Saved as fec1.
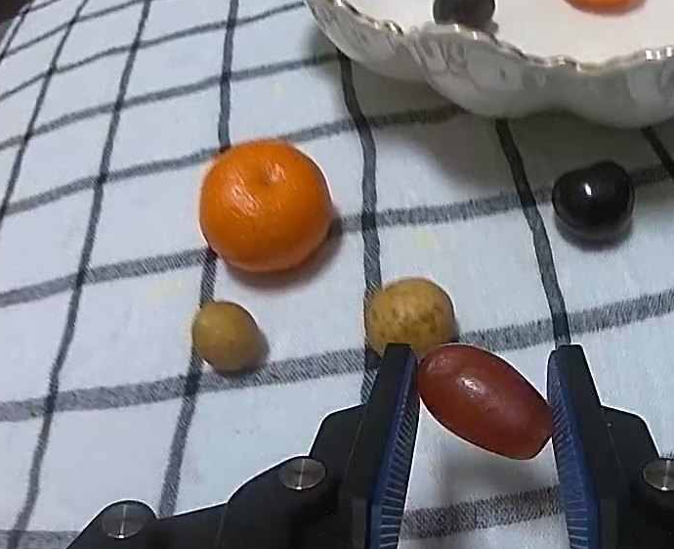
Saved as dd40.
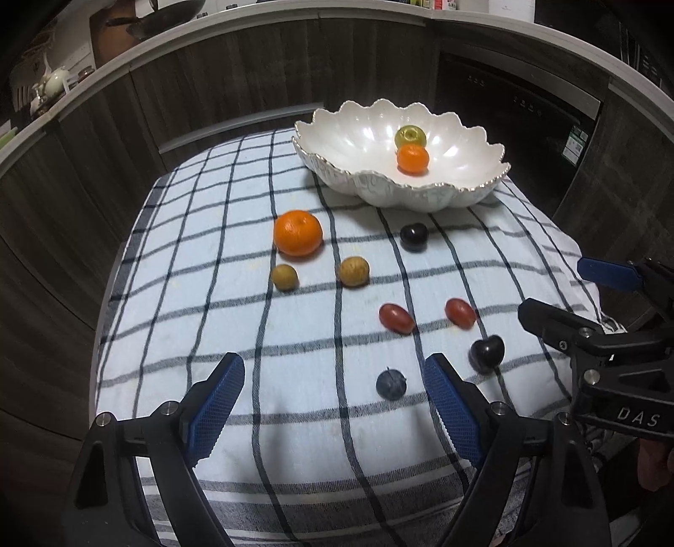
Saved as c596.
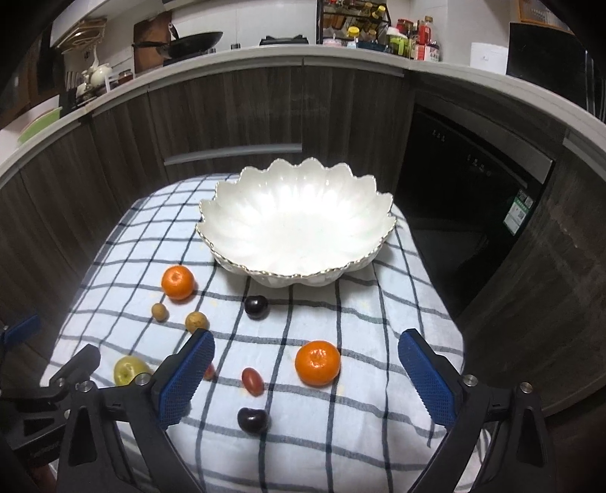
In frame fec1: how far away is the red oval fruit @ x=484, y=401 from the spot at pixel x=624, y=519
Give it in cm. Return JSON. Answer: {"estimate_cm": 4.3}
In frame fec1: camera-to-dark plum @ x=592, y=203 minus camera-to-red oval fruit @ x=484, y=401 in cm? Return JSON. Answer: {"estimate_cm": 7.1}
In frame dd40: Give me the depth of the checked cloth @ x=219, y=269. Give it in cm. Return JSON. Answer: {"estimate_cm": 24.3}
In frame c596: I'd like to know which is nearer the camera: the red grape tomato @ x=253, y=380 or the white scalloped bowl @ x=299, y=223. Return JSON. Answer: {"estimate": "red grape tomato"}
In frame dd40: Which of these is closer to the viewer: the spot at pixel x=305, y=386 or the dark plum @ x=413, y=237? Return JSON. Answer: {"estimate": "spot at pixel x=305, y=386"}
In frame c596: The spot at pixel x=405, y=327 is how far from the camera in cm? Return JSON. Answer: {"estimate_cm": 24.8}
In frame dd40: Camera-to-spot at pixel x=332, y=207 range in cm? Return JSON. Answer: {"estimate_cm": 29.2}
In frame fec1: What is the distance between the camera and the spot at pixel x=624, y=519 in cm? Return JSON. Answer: {"estimate_cm": 7.0}
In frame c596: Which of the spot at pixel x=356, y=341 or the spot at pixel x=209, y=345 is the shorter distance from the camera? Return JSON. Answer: {"estimate": "spot at pixel x=209, y=345"}
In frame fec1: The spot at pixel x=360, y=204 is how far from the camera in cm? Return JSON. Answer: {"estimate_cm": 22.6}
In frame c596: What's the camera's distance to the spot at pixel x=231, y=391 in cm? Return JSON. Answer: {"estimate_cm": 20.4}
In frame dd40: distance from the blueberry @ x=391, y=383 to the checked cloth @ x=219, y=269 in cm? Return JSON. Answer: {"estimate_cm": 19.3}
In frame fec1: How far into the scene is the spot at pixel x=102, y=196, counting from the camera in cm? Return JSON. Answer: {"estimate_cm": 25.7}
